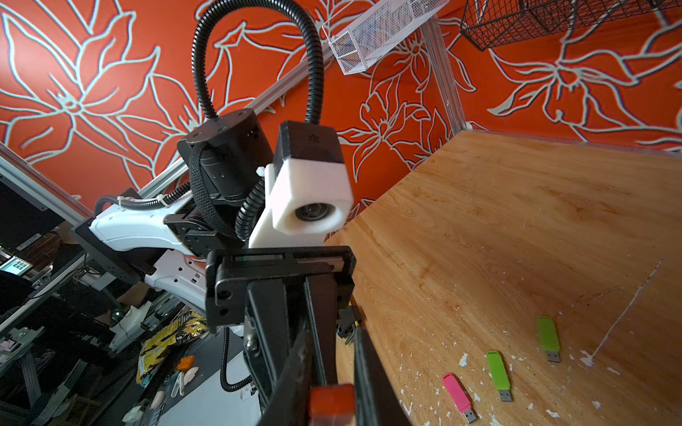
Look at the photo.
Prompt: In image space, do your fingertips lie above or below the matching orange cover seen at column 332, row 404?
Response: above

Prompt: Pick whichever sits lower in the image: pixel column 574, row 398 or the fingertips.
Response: pixel column 574, row 398

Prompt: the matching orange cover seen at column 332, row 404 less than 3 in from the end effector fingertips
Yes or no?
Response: yes

